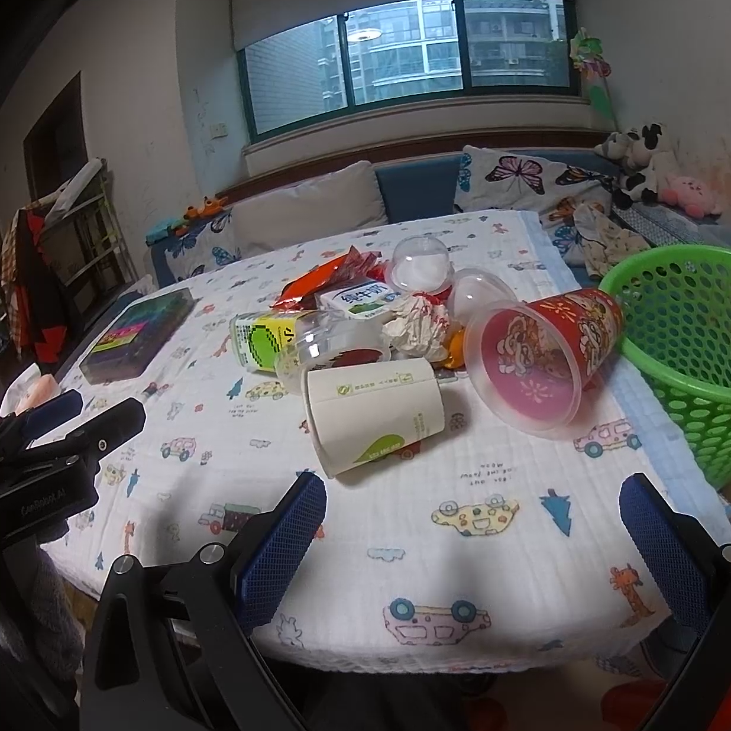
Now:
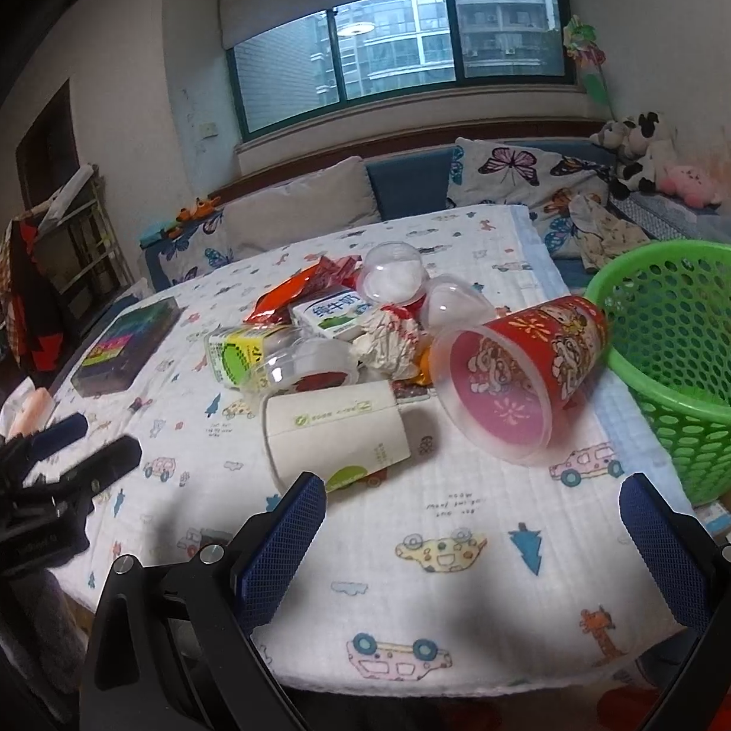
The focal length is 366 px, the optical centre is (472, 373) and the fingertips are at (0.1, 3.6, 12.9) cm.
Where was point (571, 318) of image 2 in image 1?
[592, 306]
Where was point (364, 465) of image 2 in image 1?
[402, 434]
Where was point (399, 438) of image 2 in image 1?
[437, 409]
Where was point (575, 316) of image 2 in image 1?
[595, 304]
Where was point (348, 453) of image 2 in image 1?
[390, 420]
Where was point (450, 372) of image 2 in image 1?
[481, 353]
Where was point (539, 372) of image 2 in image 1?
[569, 347]
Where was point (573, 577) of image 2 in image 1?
[602, 536]
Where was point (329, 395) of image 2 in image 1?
[369, 368]
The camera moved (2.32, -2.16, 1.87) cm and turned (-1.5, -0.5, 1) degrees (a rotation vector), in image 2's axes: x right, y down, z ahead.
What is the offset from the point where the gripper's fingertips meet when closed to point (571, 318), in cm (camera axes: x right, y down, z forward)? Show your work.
Match in image 1: (592, 306)
Lens distortion: too large to triangulate
Estimated depth ≈ 23.1 cm
Right of the camera ≈ 6.4 cm
Down from the camera ≈ -3.6 cm
Offset = (right, down, depth) − fingertips = (6.4, -3.6, 23.1) − (0.1, 3.6, 12.9) = (6.3, -7.2, 10.2) cm
Is that point where the fingertips would close? no
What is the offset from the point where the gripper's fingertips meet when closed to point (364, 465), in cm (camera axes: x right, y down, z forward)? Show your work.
Match in image 1: (402, 434)
Lens distortion: too large to triangulate
Estimated depth ≈ 20.6 cm
Right of the camera ≈ -6.5 cm
Down from the camera ≈ 5.5 cm
Offset = (right, down, depth) − fingertips = (-6.5, 5.5, 20.6) − (0.1, 3.6, 12.9) = (-6.6, 1.9, 7.7) cm
Is that point where the fingertips would close? no
